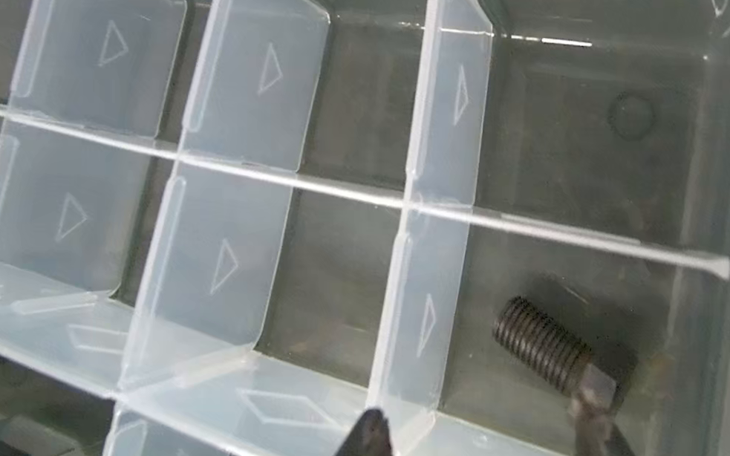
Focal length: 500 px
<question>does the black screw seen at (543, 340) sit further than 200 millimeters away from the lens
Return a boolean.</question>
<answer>false</answer>
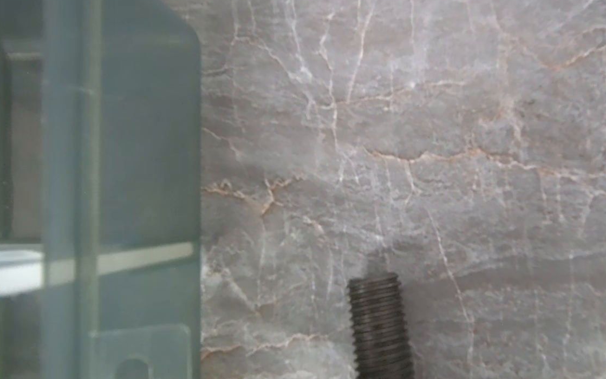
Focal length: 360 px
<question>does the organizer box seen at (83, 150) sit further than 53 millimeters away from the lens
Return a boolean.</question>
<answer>true</answer>
